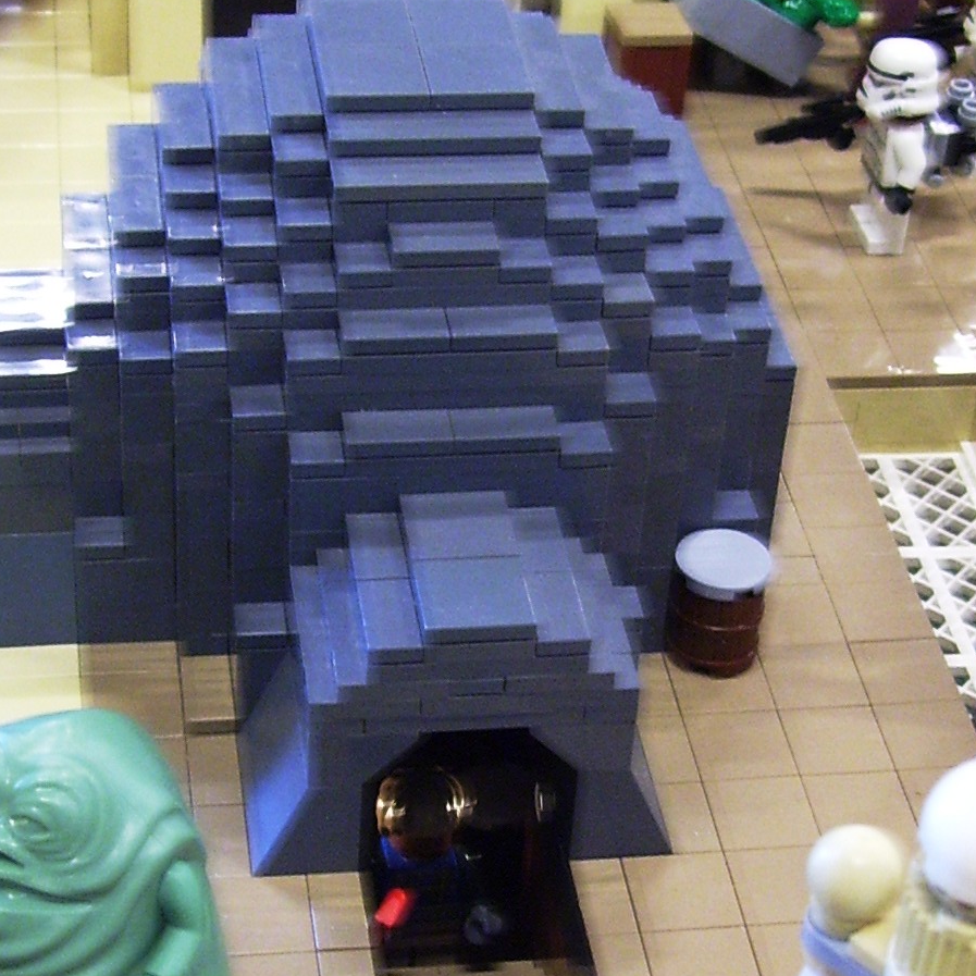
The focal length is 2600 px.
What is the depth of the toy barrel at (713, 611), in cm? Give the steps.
Opposite edges: (728, 529), (707, 675)
Actual size ≈ 2.5 cm
Apparent size = √((728 - 707)² + (675 - 529)²) = 148 px
Distance = focal length · actual size / apparent size = 2600 · 2.5 / 148 = 43.9 cm
